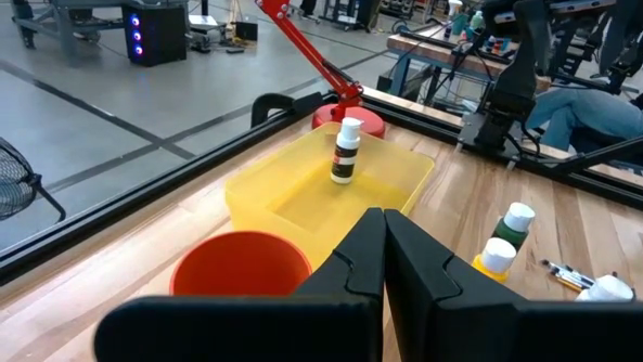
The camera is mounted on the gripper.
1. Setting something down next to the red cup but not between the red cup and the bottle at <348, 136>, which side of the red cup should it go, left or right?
Left.
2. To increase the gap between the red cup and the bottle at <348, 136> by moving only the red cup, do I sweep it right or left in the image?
Left.
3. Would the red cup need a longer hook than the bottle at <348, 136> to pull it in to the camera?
No.
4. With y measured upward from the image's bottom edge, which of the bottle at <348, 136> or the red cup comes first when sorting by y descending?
The bottle.
